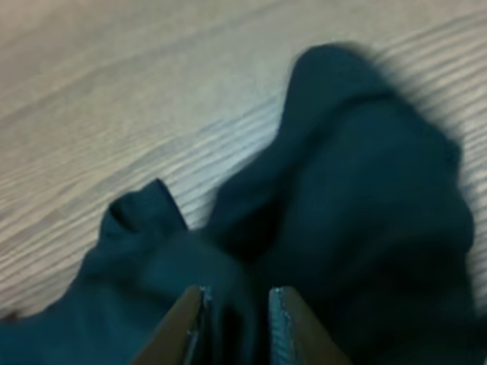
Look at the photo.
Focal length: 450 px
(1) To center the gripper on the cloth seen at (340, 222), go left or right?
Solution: Right
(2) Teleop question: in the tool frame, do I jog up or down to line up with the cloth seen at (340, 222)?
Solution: Down
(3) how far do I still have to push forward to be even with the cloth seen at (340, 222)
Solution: 0.191 m
